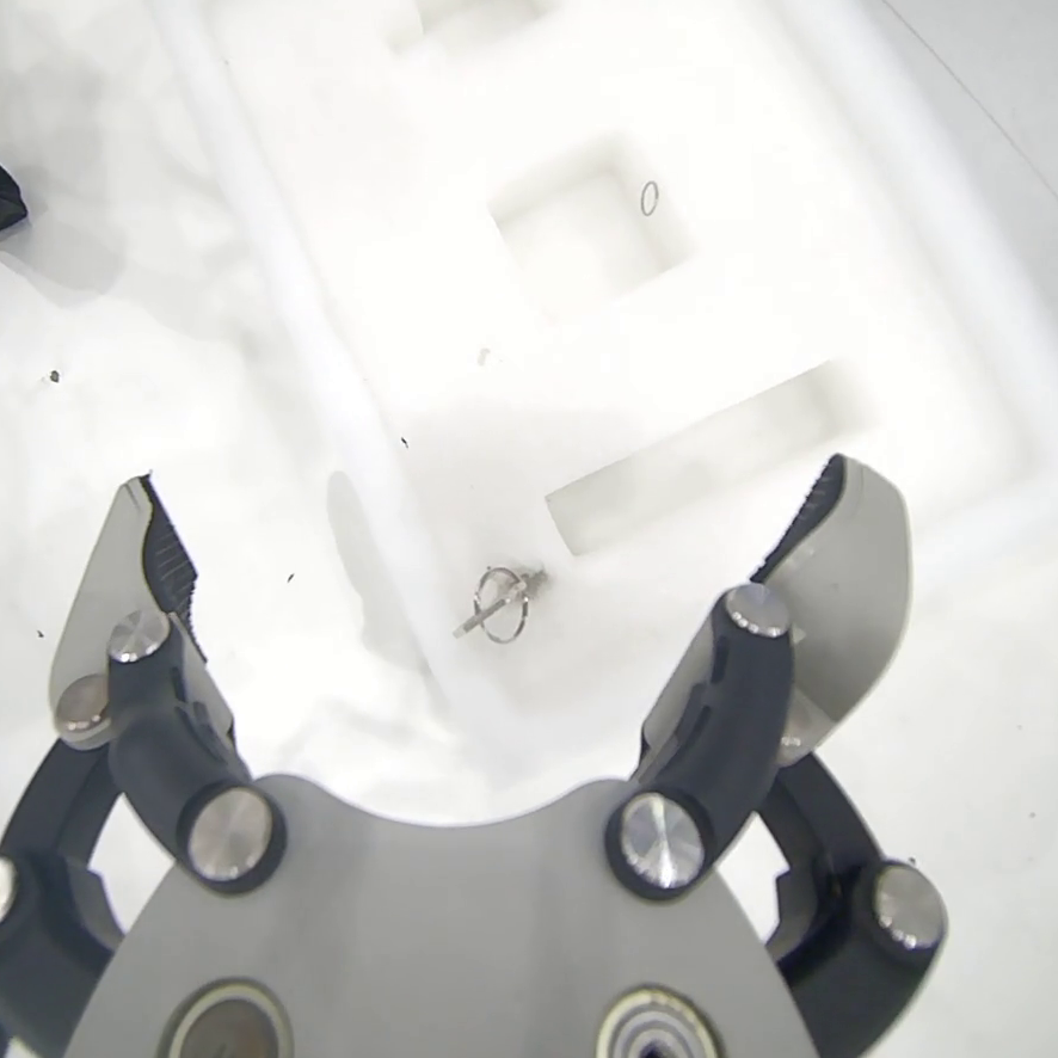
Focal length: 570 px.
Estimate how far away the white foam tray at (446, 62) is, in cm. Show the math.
Real size ≈ 21.0 cm
Edge pixels: (311, 390), (909, 88)
Size in the image = √((909 − 311)² + (390 − 88)²) = 670 px
Depth = focal length × real size ÷ size in the image = 570 × 21.0 ÷ 670 = 17.9 cm
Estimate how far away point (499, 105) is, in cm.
18.6
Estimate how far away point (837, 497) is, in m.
0.08
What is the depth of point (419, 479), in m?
0.18
